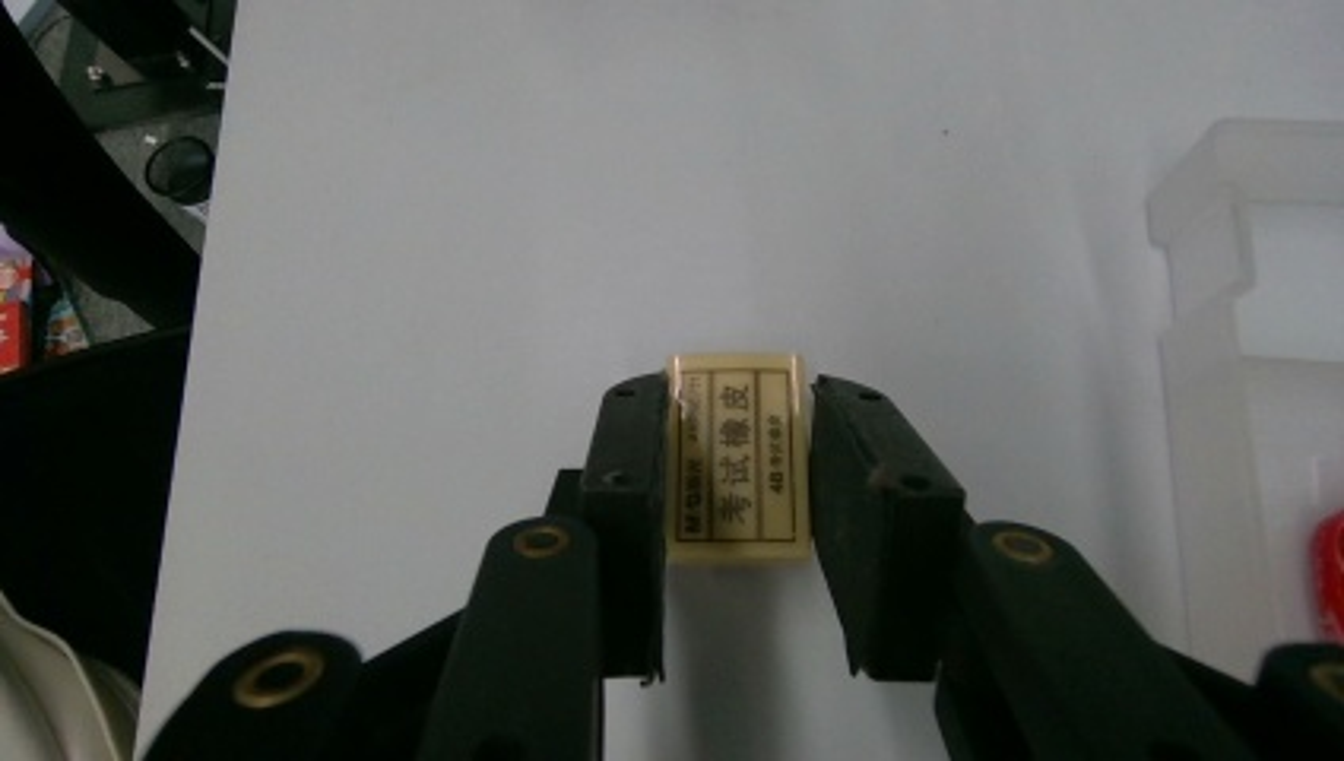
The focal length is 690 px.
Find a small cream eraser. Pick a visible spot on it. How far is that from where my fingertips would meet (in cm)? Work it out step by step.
Where the fingertips would meet: pixel (725, 420), depth ≈ 11.2 cm
Small cream eraser: pixel (740, 518), depth ≈ 9.2 cm
Forward = object depth - fingertip depth = 9.2 - 11.2 = -2.0 cm
Right of the fingertips ≈ 0.0 cm
Down from the fingertips ≈ 1.2 cm
Straight-line distance = √(forward² + right² + down²) = √((-2.0)² + 0.0² + 1.2²) = 2.3 cm
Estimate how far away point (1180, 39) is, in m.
0.143
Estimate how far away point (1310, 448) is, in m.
0.114
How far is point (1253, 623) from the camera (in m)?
0.096
